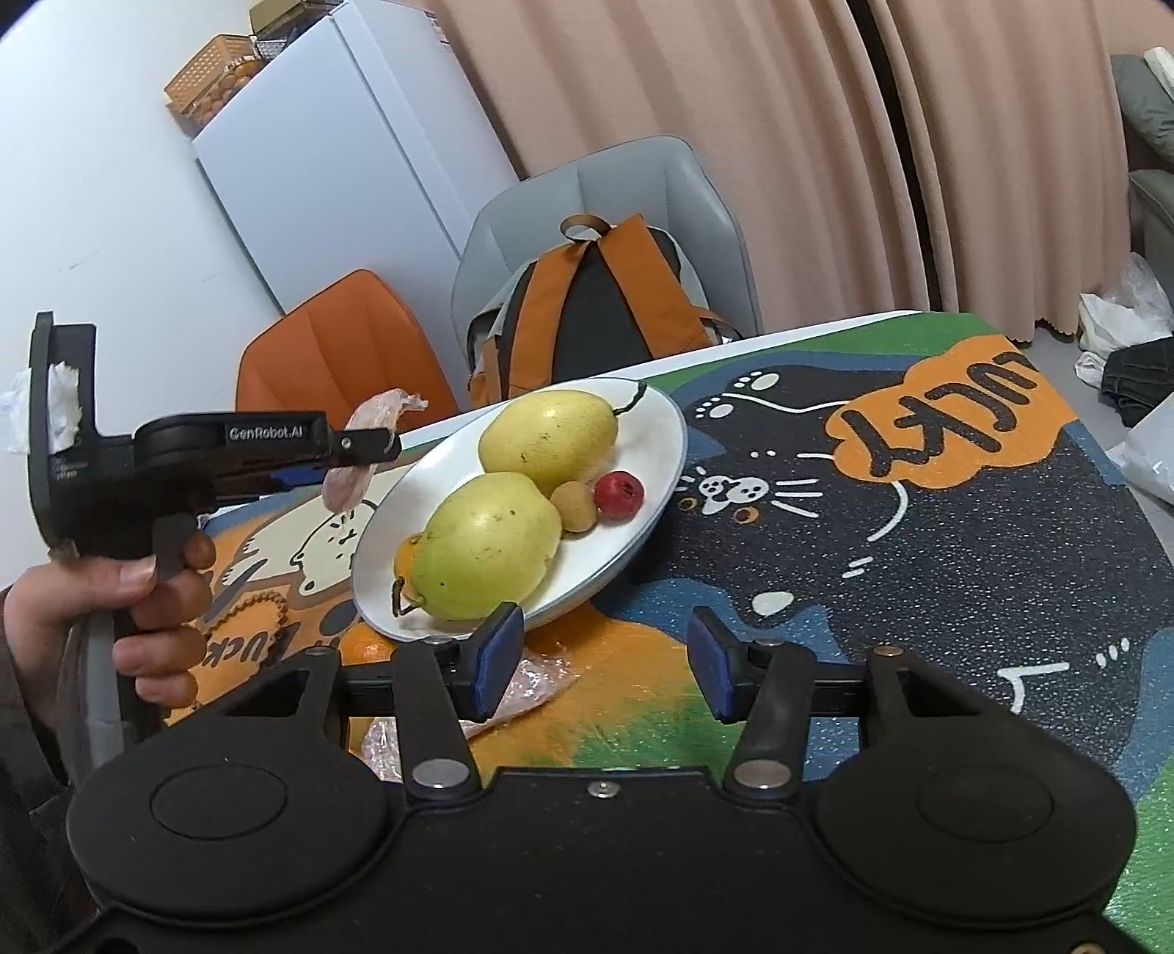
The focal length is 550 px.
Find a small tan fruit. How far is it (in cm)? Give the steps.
Position in the image: (574, 507)
Endpoints: (567, 481), (579, 534)
Apparent size = sqrt((579 - 567)**2 + (534 - 481)**2) = 54 px
Actual size ~ 2.8 cm
Distance = focal length * actual size / apparent size = 550 * 2.8 / 54 = 28.5 cm
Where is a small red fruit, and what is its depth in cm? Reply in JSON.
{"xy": [618, 494], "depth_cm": 27.4}
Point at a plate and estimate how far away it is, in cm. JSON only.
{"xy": [661, 441], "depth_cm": 28.9}
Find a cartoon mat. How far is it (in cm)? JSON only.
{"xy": [918, 514], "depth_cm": 21.8}
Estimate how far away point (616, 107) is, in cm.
113.8
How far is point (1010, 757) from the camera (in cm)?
4.9
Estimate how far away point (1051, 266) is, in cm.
110.7
